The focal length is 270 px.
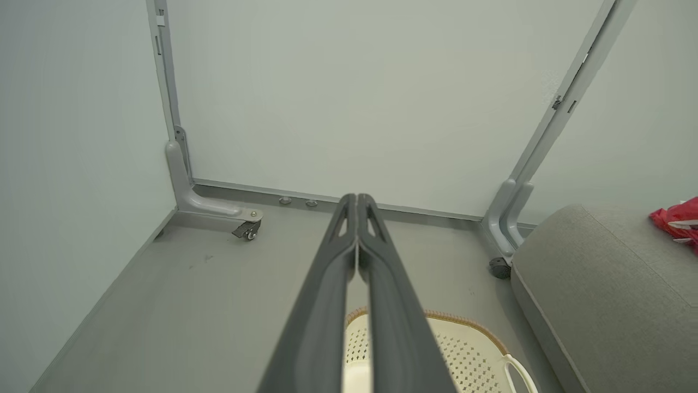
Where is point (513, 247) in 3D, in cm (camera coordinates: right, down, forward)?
(52.4, 18.9, 84.5)

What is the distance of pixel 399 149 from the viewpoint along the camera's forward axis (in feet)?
2.474

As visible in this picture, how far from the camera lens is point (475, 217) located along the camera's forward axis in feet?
2.964

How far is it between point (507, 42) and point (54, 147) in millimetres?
857

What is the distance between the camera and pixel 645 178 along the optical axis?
83.7cm

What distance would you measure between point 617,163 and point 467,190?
47.7 centimetres

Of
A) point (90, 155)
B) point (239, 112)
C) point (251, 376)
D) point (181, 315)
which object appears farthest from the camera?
point (239, 112)

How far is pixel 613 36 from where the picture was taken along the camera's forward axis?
611 mm

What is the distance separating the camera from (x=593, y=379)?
1.410 ft

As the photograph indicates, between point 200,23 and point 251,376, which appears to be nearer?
point 251,376

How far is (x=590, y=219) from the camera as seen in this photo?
0.529 meters

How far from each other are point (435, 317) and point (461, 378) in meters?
0.149

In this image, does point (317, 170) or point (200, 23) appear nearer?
point (200, 23)

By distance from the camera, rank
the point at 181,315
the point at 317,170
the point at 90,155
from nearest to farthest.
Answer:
the point at 90,155, the point at 181,315, the point at 317,170

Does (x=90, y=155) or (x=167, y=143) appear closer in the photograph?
(x=90, y=155)

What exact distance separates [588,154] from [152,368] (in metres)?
1.203

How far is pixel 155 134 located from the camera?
1.754 feet

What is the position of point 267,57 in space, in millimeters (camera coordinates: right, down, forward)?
(-188, -302, 611)

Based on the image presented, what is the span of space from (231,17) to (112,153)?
0.366 meters

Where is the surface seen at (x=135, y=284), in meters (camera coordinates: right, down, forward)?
(-0.471, 0.213, 0.570)

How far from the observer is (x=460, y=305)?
68.4 centimetres

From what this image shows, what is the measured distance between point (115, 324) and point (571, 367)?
875 mm

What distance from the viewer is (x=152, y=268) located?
0.610 metres
